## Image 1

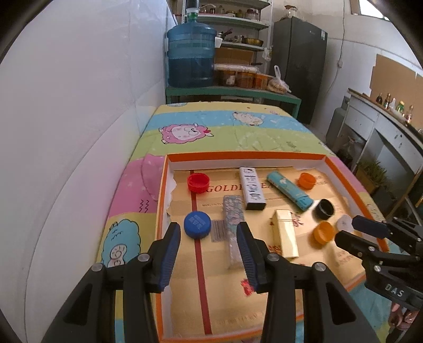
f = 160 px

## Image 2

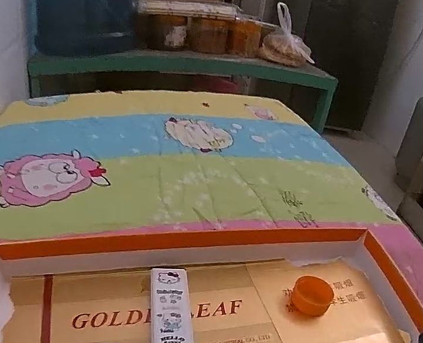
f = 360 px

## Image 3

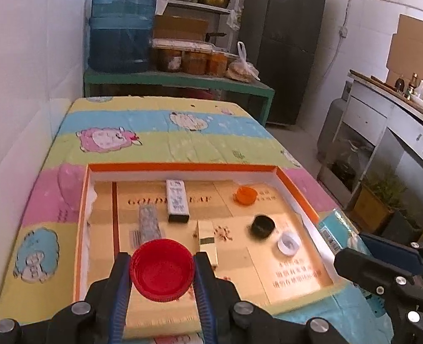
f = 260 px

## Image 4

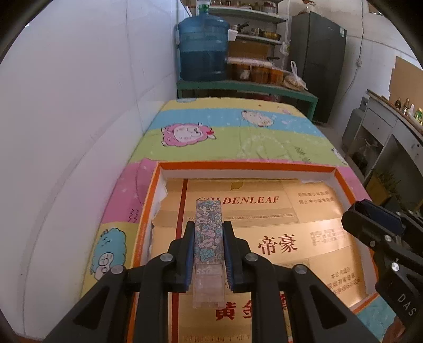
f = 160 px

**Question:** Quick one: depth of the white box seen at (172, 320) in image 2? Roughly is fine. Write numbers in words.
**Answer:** Twenty centimetres

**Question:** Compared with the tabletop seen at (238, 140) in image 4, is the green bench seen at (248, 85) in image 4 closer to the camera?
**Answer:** No

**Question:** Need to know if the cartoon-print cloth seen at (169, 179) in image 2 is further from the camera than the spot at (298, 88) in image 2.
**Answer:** No

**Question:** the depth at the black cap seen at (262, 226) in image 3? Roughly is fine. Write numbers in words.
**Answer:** Thirty-one centimetres

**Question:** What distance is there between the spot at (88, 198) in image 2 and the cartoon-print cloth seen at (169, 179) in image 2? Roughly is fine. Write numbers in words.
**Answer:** Eight centimetres

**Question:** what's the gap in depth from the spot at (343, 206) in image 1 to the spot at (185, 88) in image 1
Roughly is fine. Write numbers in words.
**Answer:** Fifty-five centimetres

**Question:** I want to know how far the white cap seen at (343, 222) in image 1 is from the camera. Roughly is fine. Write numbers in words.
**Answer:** Seventeen centimetres

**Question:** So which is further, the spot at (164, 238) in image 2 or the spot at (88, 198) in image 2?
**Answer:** The spot at (88, 198) in image 2

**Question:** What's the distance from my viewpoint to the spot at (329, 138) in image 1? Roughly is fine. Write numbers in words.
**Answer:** One hundred thirty-seven centimetres

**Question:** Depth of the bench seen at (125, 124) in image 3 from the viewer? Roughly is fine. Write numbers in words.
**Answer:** Fifty-two centimetres

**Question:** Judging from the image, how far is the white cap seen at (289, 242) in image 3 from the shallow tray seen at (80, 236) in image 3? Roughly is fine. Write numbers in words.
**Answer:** Twenty-four centimetres

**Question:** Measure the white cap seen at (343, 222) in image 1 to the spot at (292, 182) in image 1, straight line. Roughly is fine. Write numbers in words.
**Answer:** Ten centimetres

